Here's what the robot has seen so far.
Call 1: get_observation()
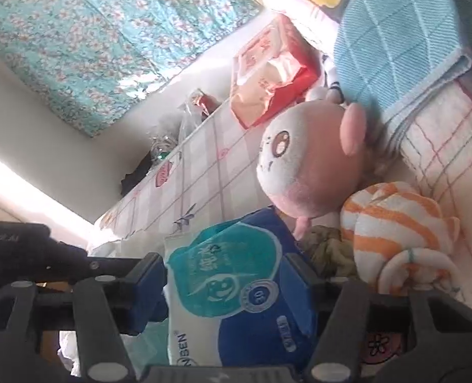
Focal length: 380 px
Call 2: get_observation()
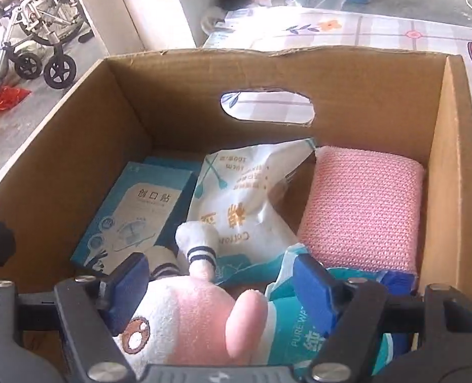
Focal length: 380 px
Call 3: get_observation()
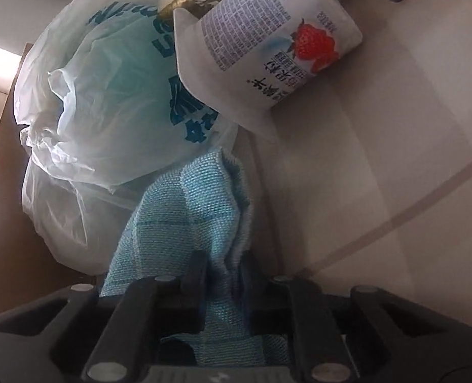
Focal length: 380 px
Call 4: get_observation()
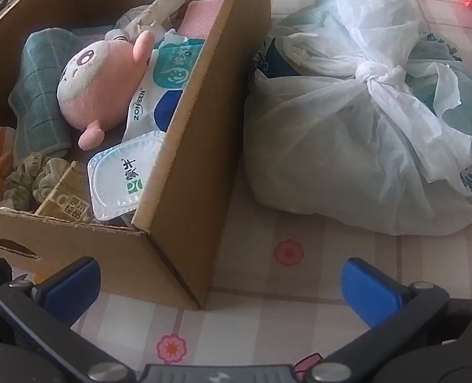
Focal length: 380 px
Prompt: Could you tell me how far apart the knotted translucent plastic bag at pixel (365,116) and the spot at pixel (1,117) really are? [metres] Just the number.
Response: 0.382

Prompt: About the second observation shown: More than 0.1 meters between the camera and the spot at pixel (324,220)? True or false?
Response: True

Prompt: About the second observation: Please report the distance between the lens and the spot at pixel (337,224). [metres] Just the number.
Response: 0.263

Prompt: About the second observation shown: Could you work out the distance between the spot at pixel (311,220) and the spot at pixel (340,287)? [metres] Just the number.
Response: 0.175

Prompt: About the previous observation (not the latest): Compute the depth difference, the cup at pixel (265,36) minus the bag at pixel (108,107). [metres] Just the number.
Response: -0.057

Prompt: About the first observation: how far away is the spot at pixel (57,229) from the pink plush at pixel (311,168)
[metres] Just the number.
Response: 1.862

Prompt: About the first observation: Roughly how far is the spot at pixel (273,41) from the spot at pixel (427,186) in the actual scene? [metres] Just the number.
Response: 0.342

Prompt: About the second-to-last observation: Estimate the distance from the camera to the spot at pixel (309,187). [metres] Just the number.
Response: 0.155

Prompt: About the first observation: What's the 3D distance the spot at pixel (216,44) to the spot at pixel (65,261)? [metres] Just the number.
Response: 1.840

